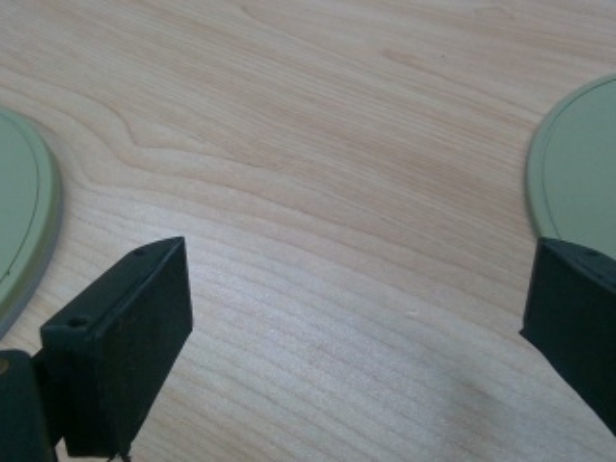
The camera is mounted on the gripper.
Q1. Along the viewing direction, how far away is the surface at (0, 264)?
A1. about 5.9 in

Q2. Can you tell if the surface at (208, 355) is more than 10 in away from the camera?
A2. no

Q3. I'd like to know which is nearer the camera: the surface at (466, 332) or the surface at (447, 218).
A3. the surface at (466, 332)

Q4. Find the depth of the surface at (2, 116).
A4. about 7.5 in

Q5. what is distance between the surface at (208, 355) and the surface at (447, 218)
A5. about 3.8 in

